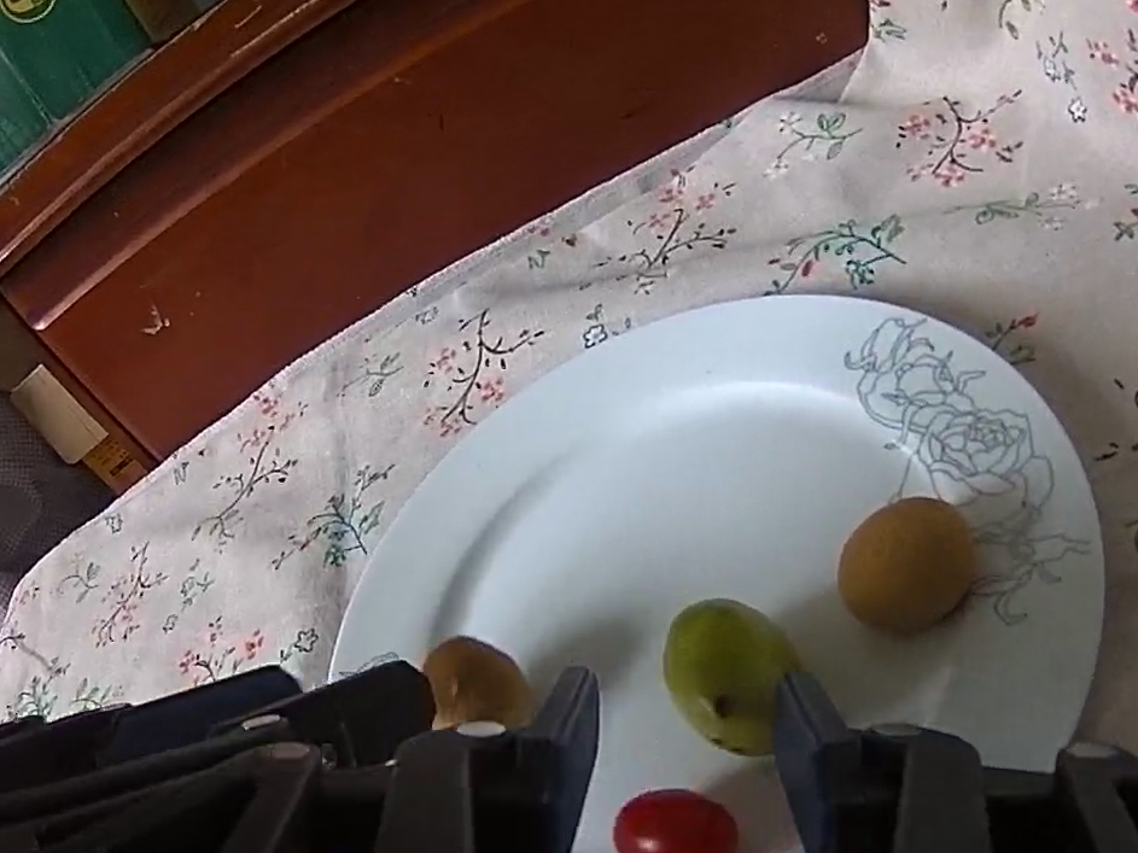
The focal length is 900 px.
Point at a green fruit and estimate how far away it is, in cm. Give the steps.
Location: (725, 656)
Opposite edges: (702, 735), (751, 607)
Size in the image = √((751 - 702)² + (735 - 607)²) = 137 px
True size ≈ 2.9 cm
Depth = focal length · true size / size in the image = 900 · 2.9 / 137 = 19.1 cm
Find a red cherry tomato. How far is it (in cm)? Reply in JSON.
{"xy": [678, 836], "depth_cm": 16.7}
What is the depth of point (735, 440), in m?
0.254
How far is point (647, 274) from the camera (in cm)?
31.6
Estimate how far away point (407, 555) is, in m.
0.266
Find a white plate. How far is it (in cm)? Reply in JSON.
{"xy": [712, 449], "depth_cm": 25.6}
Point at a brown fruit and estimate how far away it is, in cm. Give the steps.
Location: (906, 570)
Opposite edges: (843, 602), (969, 532)
Size in the image = √((969 - 843)² + (602 - 532)²) = 144 px
True size ≈ 3.0 cm
Depth = focal length · true size / size in the image = 900 · 3.0 / 144 = 18.8 cm
